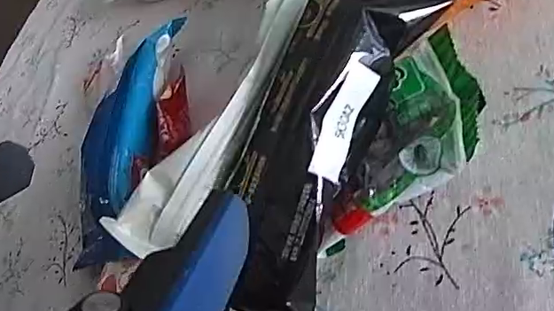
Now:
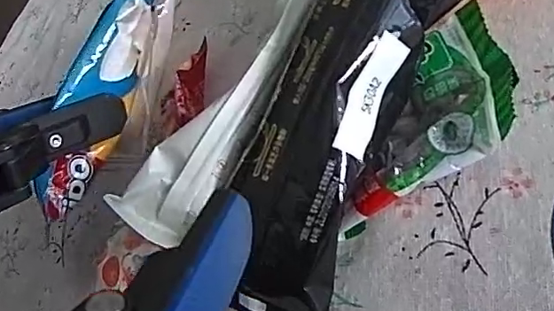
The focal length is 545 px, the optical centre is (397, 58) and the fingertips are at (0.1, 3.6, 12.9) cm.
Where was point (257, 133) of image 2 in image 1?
[239, 160]
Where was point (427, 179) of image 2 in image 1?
[401, 199]
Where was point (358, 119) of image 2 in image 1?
[332, 144]
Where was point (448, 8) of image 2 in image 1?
[417, 35]
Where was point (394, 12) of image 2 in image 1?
[365, 43]
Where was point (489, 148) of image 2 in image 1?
[456, 169]
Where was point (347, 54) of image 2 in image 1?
[321, 83]
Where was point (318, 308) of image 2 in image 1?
out of view
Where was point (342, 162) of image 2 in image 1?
[318, 185]
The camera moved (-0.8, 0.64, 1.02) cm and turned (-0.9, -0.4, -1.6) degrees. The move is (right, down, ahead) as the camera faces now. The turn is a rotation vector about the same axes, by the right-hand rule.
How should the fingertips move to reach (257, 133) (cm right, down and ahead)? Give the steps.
Same point in image 1: (239, 160)
Lens distortion: too large to triangulate
Depth by eye ≈ 16.6 cm
Right of the camera ≈ -4.4 cm
Down from the camera ≈ 2.4 cm
From the fingertips = (right, down, depth) − fingertips = (-4.4, 2.4, 16.6) − (0.1, 3.6, 12.9) = (-4.5, -1.2, 3.7) cm
Between the fingers? no
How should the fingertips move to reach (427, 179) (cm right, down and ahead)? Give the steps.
Same point in image 1: (401, 199)
Lens distortion: small
With the camera's turn undone = (401, 199) rotated by (0.9, 0.4, 1.6) degrees = (401, 190)
Shift in x = 401 − 427 = -26 px
Pixels from centre = 401 − 397 = 4 px
Depth = (focal length × move right − pixels from centre × move ahead) / shift = (545 × (-0.8) − 4 × 1.02) / (-26) = (-436 − 4.08) / (-26) = -440.08 / (-26) = 16.9 cm
Right of the camera = (x − centre x) × depth / focal length = (427 − 397) × 16.9 / 545 = 0.9 cm
Down from the camera = (y − centre y) × depth / focal length = (179 − 58) × 16.9 / 545 = 3.8 cm
From the fingertips = (right, down, depth) − fingertips = (0.9, 3.8, 16.9) − (0.1, 3.6, 12.9) = (0.8, 0.2, 4.0) cm
Between the fingers? no
